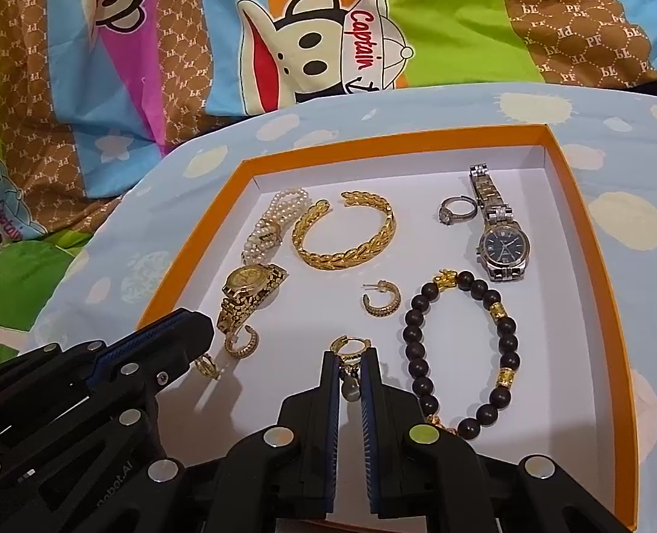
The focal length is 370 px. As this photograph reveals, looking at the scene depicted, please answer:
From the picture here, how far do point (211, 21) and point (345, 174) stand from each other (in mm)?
382

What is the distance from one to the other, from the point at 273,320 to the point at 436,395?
0.091 metres

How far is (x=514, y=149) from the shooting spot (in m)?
0.195

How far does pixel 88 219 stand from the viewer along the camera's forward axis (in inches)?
20.26

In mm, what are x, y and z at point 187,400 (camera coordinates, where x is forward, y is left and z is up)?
(169, 71, -67)

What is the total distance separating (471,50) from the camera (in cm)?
34.5

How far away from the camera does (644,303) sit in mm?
121

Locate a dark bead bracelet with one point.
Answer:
(463,355)

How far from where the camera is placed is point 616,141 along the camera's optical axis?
0.195m

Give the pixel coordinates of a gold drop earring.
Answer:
[351, 346]

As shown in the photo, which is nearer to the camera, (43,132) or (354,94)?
(354,94)

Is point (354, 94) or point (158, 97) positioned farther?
point (158, 97)

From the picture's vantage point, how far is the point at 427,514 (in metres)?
0.065

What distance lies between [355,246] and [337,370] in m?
0.103

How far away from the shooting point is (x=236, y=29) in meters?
0.408

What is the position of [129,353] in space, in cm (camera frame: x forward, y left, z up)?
(12.2, 7.4, -3.1)

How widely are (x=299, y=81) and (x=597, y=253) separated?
1.242 ft

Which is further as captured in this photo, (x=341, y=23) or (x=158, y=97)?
(x=158, y=97)

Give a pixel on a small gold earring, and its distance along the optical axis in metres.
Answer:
(208, 367), 0.167 metres

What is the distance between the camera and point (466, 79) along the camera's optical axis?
1.136ft

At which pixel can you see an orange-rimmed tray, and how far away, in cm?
[396, 143], 21.8 cm
